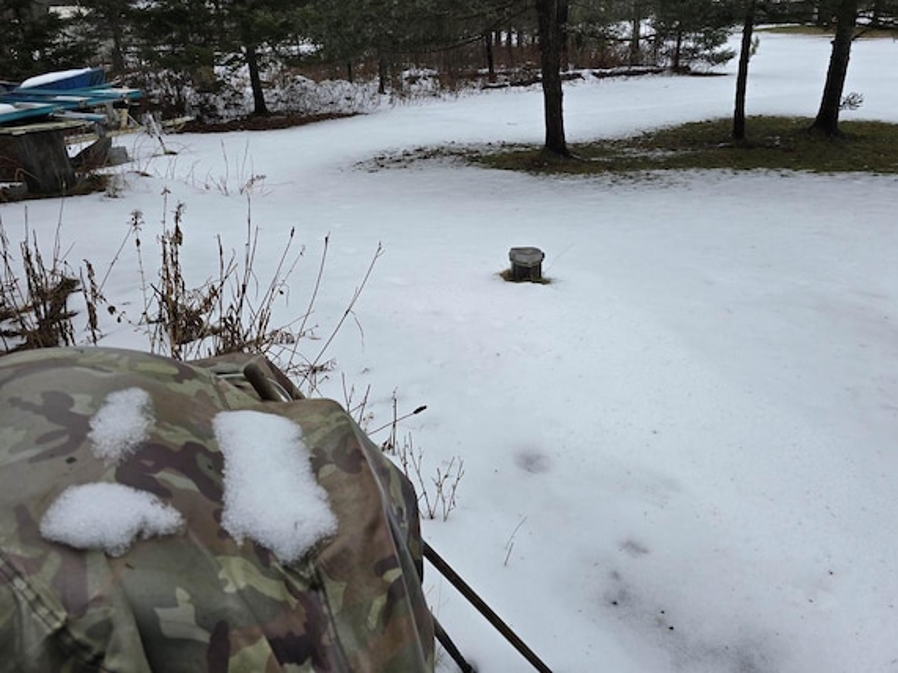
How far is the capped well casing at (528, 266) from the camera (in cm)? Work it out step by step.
Edges: (508, 259), (544, 259)
Actual span ≈ 28.2 cm
Span in the image = 544 - 508 = 36 px
Focal length ≈ 610 px
Distance from the camera = focal length · actual span / span in the image = 610 · 28.2 / 36 = 477.8 cm
